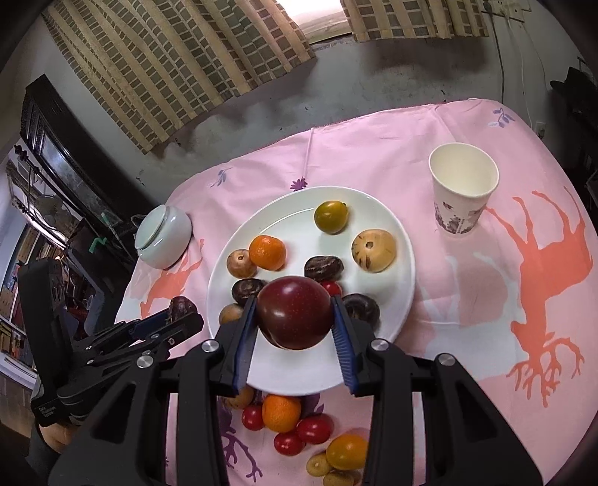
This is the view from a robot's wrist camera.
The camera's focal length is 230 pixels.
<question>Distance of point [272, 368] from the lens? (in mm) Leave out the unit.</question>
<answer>223</answer>
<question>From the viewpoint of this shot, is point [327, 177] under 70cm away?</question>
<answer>Yes.</answer>
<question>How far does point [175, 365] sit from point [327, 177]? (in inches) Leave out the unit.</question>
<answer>12.8</answer>
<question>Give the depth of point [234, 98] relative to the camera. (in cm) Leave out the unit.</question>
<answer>76.9</answer>
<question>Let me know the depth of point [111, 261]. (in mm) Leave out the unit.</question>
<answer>1392</answer>
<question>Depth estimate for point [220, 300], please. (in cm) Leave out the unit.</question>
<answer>29.4</answer>
